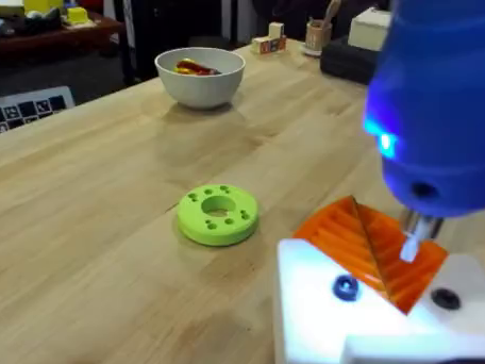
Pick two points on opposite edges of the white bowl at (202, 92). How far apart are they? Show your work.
Physical span ≈ 13.2 cm
Edges: (160, 77), (241, 77)
Span in the image = 241 - 160 = 81 px
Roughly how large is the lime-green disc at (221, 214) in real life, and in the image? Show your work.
Physical span ≈ 8.5 cm
Edges: (178, 214), (257, 214)
Span in the image = 257 - 178 = 79 px
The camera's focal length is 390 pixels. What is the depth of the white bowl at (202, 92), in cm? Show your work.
Distance = focal length × physical span / span in the image = 390 × 13.2 / 81 = 63.6 cm
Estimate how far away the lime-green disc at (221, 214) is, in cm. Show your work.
Distance = focal length × physical span / span in the image = 390 × 8.5 / 79 = 42.0 cm
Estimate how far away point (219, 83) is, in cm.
61.4
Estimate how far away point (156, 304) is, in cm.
34.1
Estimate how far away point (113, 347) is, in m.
0.308
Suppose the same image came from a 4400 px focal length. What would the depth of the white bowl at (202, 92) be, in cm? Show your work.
Distance = focal length × physical span / span in the image = 4400 × 13.2 / 81 = 717.0 cm
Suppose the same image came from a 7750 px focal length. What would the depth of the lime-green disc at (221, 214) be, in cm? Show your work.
Distance = focal length × physical span / span in the image = 7750 × 8.5 / 79 = 833.9 cm
